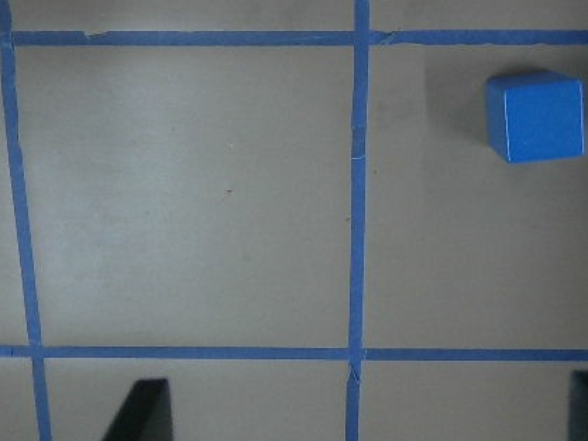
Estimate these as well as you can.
**Question:** How should the TCP move, along its own three axes, to reach the blue block seen at 535,110 in m?
**Answer:** Right by 0.124 m, up by 0.056 m and forward by 0.260 m

